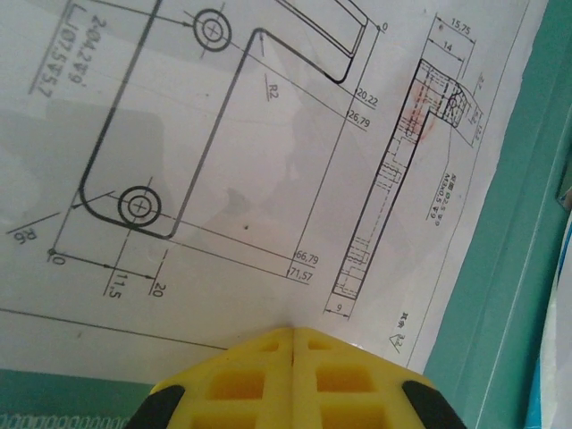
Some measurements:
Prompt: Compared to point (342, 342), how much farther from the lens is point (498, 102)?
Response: 0.042 m

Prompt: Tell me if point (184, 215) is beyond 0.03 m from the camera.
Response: yes

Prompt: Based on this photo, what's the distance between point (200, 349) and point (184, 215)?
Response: 0.031 m

